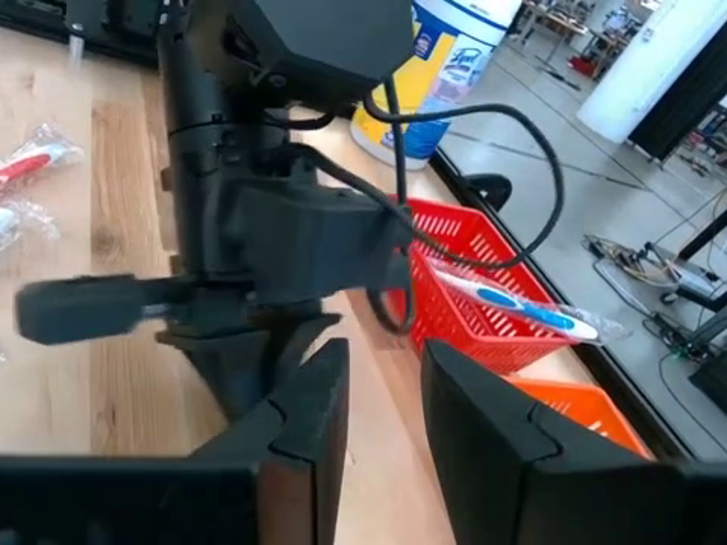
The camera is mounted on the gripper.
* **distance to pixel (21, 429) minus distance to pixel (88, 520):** 6.6 in.
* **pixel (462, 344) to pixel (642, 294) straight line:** 124.1 in.
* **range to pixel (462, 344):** 12.6 in.
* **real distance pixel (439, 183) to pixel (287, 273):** 18.6 in.
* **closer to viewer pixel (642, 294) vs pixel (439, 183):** Pixel (439, 183).
